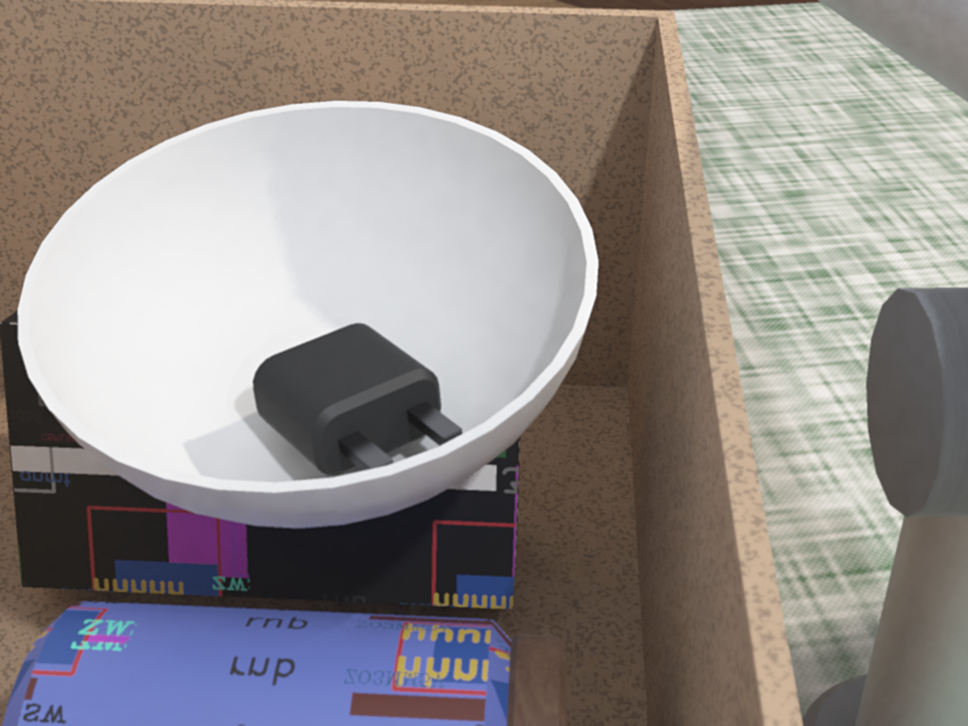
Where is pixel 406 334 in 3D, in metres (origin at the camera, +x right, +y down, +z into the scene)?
(-0.024, -0.009, 0.432)

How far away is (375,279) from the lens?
0.445 metres

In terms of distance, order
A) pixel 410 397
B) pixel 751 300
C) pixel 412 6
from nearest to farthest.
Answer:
1. pixel 410 397
2. pixel 412 6
3. pixel 751 300

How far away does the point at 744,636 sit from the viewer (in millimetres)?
255

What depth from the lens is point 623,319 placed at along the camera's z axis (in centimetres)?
58.5

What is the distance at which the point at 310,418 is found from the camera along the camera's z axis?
1.210 ft

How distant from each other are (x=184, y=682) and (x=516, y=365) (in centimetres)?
13.1

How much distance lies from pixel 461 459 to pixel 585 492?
0.211 metres

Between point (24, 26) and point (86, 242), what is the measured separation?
161 mm

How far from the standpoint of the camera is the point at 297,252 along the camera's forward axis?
44.7cm

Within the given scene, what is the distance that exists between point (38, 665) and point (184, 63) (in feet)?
0.874

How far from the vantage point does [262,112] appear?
435 millimetres

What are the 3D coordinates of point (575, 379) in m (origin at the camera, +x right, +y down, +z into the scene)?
(0.040, 0.007, 0.604)

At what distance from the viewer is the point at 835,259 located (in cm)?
70.7

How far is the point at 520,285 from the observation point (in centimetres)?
41.9

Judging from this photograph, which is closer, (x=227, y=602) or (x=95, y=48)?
(x=227, y=602)

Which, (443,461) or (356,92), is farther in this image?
(356,92)
